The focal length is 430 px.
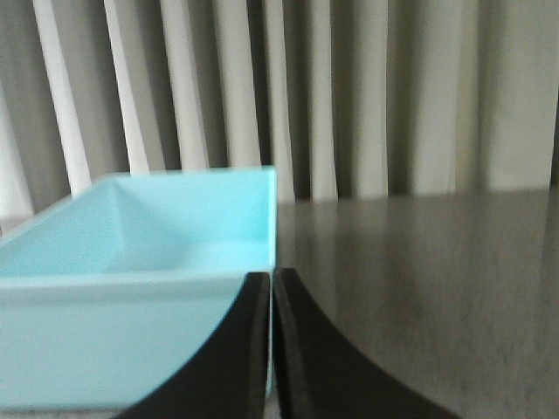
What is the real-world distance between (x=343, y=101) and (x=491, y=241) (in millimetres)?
355

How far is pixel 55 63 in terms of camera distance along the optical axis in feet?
2.404

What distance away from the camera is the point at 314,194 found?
0.801 metres

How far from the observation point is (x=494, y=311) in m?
0.409

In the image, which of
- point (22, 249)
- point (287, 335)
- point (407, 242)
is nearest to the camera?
point (287, 335)

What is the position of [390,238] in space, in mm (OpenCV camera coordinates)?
(155, 68, 599)

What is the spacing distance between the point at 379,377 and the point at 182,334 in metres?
0.258

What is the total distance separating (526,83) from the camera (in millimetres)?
747

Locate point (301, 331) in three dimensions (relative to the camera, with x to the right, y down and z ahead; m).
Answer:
(0.004, 0.027, 0.082)

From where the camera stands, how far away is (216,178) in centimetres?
58.4

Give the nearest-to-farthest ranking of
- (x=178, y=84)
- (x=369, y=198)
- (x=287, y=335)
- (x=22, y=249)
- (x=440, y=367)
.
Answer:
(x=287, y=335) < (x=440, y=367) < (x=22, y=249) < (x=178, y=84) < (x=369, y=198)

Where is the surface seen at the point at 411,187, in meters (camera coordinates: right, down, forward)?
(0.249, -0.006, 0.813)

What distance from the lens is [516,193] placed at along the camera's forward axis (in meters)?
0.767

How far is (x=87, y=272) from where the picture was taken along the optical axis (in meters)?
0.504

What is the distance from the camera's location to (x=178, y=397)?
0.063 meters

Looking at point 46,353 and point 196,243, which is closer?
point 46,353

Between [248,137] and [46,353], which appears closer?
[46,353]

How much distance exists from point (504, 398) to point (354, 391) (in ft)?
0.996

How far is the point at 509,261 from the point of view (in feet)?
1.669

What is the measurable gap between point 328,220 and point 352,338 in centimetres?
32.0

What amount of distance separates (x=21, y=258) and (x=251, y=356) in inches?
15.61

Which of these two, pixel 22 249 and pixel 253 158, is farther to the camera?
pixel 253 158

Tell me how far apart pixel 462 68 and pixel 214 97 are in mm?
436
